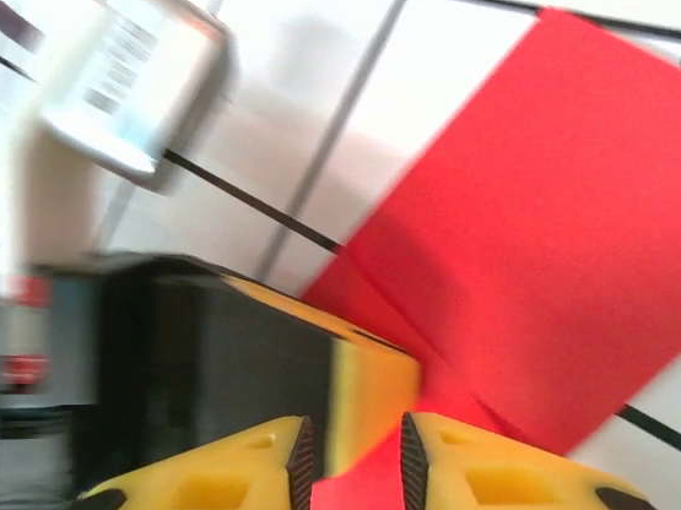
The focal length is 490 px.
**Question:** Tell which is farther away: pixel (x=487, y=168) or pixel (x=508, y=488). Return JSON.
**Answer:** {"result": "pixel (x=487, y=168)"}

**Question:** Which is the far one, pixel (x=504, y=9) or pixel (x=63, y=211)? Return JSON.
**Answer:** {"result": "pixel (x=504, y=9)"}

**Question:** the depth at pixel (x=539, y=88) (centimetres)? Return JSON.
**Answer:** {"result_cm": 15.1}

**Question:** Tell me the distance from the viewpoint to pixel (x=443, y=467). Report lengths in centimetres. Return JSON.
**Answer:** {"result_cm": 6.8}

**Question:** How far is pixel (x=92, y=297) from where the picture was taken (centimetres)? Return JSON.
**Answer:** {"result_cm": 9.0}

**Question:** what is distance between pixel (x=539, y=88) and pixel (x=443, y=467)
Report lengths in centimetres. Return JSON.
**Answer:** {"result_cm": 12.7}

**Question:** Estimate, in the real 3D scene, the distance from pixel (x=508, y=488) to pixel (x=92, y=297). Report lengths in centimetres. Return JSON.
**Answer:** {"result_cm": 7.8}

